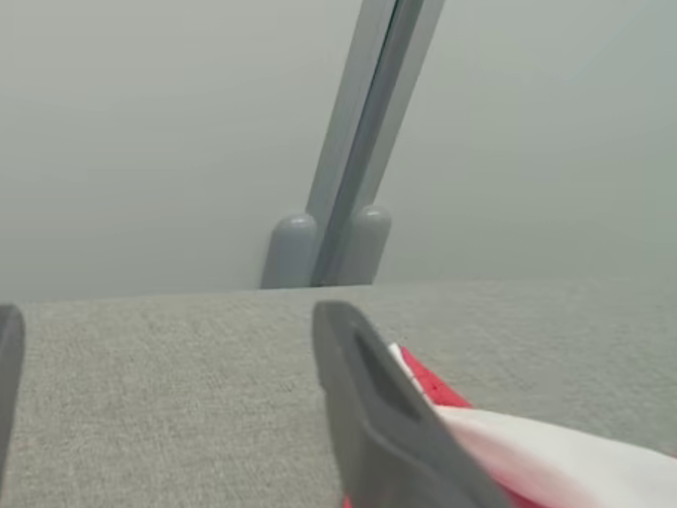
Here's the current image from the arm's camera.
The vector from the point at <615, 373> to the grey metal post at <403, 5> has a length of 36 centimetres.
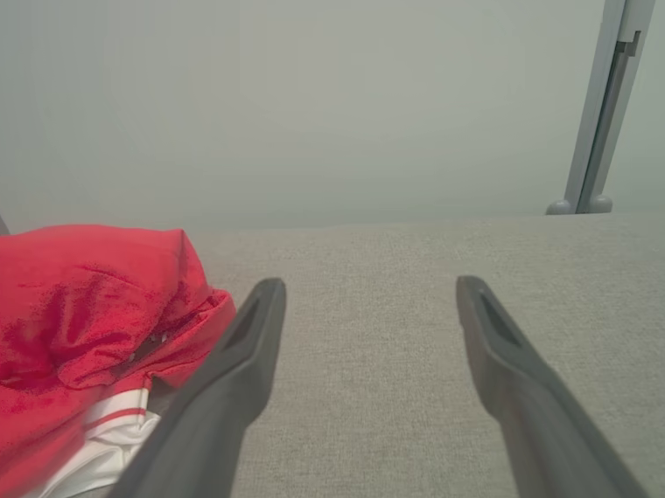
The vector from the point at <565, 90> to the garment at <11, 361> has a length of 71 centimetres.
